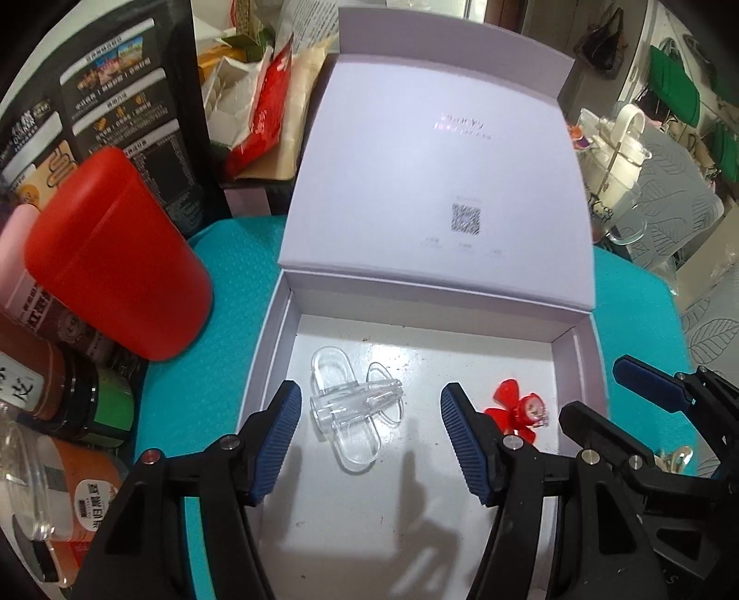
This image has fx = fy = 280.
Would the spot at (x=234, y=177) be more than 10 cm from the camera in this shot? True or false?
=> True
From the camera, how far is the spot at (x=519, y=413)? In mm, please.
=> 164 mm
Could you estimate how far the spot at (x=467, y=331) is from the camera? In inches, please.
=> 8.1 in
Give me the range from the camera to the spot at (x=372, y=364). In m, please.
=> 0.196 m
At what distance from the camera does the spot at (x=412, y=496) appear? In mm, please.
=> 155 mm
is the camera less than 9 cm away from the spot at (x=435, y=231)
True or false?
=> False
